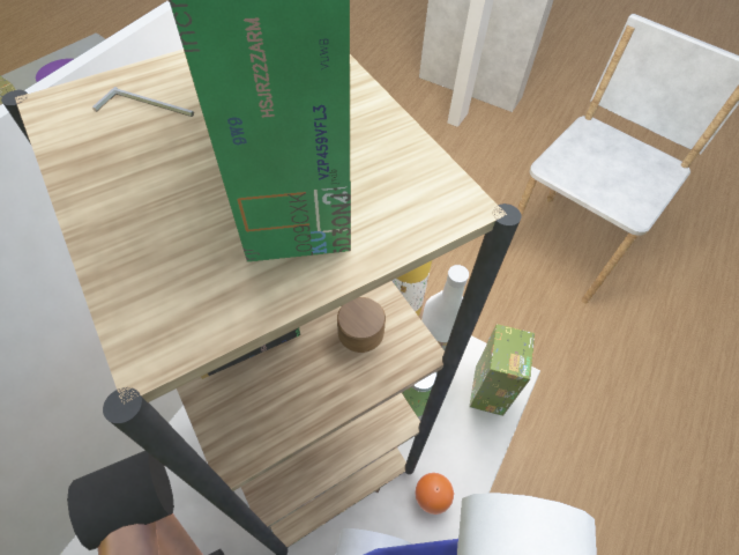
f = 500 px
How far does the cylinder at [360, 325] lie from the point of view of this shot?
48.8 cm
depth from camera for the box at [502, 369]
80.1 cm
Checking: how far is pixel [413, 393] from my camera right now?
83.9 cm
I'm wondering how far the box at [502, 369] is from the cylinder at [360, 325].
39.5 cm
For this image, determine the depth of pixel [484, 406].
92.4 cm
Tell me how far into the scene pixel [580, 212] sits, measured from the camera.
227.4 cm
